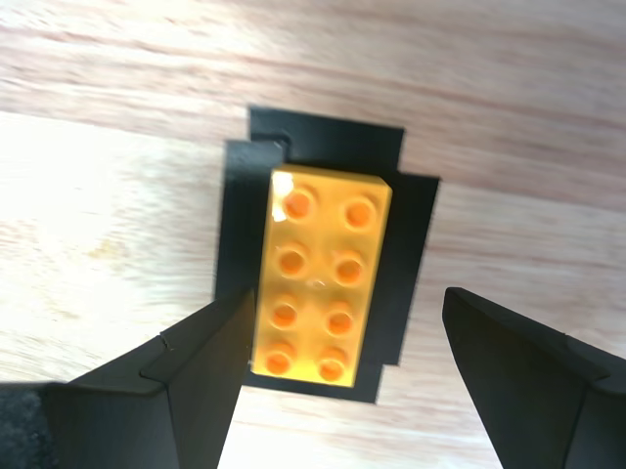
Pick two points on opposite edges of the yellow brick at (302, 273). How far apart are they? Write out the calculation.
Actual size ≈ 3.3 cm
Endpoints: (261, 268), (373, 283)
Size in pixels = √((373 − 261)² + (283 − 268)²) = 113 px
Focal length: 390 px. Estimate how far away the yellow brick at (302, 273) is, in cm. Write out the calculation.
Depth = focal length × actual size ÷ size in pixels = 390 × 3.3 ÷ 113 = 11.4 cm
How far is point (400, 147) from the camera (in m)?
0.124
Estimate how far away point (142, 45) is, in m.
0.119
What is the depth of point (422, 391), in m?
0.151
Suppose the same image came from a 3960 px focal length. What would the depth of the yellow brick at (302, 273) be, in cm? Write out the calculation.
Depth = focal length × actual size ÷ size in pixels = 3960 × 3.3 ÷ 113 = 115.6 cm
